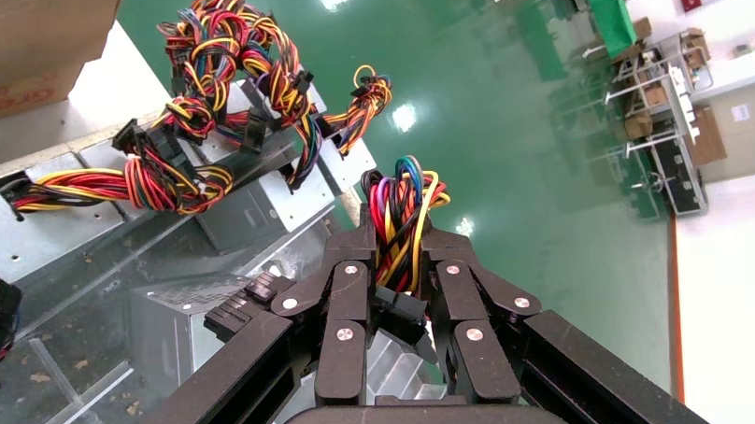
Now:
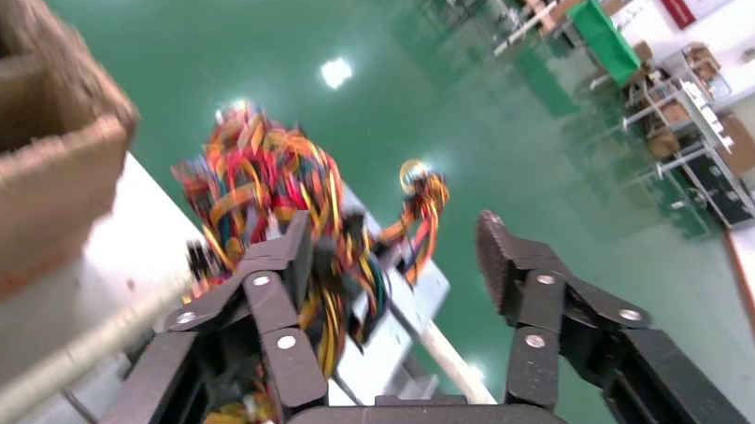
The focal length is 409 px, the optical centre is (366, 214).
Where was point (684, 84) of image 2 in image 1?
[671, 69]
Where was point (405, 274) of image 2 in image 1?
[339, 147]
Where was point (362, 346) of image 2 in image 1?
[292, 189]
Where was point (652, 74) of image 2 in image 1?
[646, 53]
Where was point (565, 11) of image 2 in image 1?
out of view
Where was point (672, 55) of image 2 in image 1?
[669, 37]
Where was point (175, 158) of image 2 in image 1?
[156, 45]
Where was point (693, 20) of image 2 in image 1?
[699, 4]
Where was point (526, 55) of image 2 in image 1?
[528, 10]
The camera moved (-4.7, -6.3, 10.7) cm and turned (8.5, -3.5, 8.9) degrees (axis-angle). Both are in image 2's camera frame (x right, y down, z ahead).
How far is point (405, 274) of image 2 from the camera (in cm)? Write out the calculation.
In image 1: (339, 147)
Lens distortion: small
With the camera's turn undone = (339, 147) rotated by (-8.5, 3.5, -8.9) degrees = (359, 211)
Disparity in y = 211 − 274 = -63 px
Pixels from centre = 211 − 214 = -3 px
Depth = (focal length × move down − pixels from centre × move ahead) ÷ disparity = (409 × (-6.3) − (-3) × 10.7) ÷ (-63) = (-2576.7 − (-32.1)) ÷ (-63) = -2544.6 ÷ (-63) = 40.4 cm
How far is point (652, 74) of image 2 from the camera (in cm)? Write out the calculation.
In image 1: (646, 53)
Lens distortion: small
With the camera's turn undone = (646, 53) rotated by (-8.5, 3.5, -8.9) degrees = (644, 72)
Disparity in x = 644 − 652 = -8 px, too small to triangulate
Estimated depth ≈ 522.1 cm
